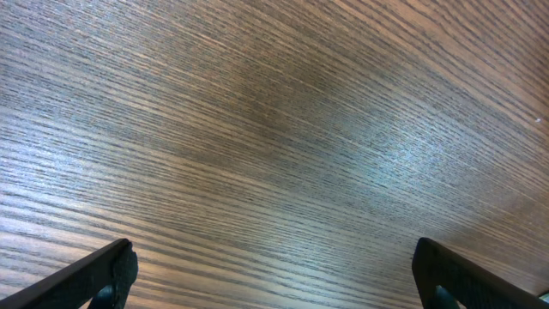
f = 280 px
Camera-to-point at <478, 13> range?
123 mm.
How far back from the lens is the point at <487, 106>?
143 mm from the camera.
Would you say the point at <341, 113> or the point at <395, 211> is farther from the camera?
Farther: the point at <395, 211>
